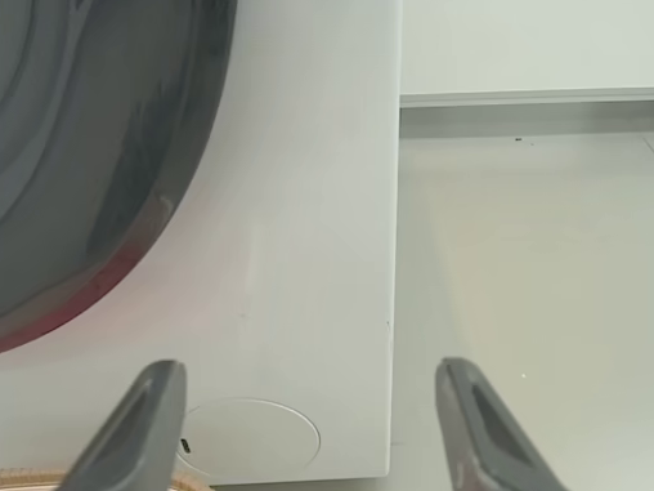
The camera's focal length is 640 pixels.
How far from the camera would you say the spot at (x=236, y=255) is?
375 millimeters
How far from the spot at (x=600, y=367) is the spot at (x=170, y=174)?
493 millimeters
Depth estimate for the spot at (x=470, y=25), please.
932 millimeters
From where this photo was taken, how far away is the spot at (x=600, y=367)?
628 millimeters
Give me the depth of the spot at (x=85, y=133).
303 millimeters
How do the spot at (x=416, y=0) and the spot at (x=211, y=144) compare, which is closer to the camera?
the spot at (x=211, y=144)
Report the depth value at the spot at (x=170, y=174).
319 millimeters
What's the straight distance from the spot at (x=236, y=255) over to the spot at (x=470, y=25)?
680 millimeters
